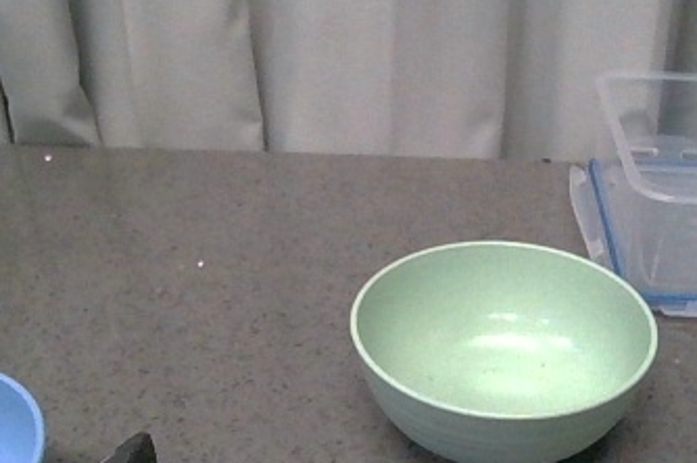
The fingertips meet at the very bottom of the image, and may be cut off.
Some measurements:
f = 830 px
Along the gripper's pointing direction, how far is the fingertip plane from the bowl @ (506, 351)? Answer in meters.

0.271 meters

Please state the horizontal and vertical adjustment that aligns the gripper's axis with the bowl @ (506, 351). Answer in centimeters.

3.7 centimeters right; 17.9 centimeters down

